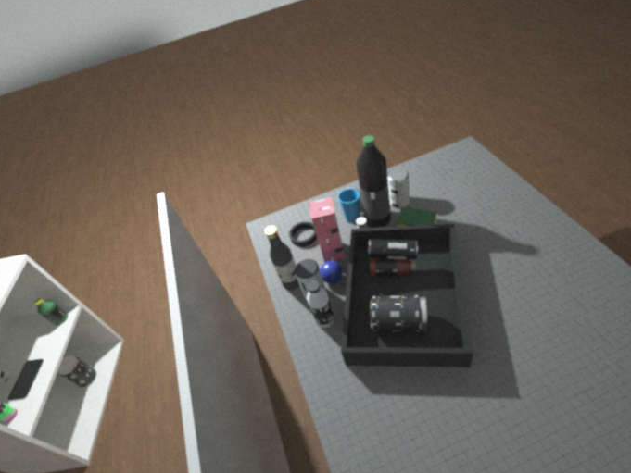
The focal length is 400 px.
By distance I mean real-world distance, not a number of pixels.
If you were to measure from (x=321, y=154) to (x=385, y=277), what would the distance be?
1.666 metres

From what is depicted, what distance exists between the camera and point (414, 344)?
990mm

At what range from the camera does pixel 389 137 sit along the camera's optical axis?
264.1 centimetres

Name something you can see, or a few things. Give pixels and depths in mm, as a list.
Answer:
- bottle (391,267): 1108 mm
- can (309,274): 1058 mm

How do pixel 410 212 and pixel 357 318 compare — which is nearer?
pixel 357 318

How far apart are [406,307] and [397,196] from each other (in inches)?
17.40

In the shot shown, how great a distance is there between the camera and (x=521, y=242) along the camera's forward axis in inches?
44.62

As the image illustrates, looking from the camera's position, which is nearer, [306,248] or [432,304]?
[432,304]

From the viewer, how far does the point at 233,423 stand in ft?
3.210

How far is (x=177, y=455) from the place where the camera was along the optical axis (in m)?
1.535

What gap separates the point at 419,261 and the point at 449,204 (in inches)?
10.33

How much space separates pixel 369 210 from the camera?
1238mm

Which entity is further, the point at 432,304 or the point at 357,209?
the point at 357,209

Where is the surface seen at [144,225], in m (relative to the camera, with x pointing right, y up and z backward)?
(-1.054, 0.068, -2.524)

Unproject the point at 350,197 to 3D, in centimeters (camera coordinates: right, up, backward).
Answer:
(11.7, 12.8, -130.8)

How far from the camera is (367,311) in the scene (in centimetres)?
108.3

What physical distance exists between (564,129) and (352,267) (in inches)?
79.15

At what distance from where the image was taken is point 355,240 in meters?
1.193
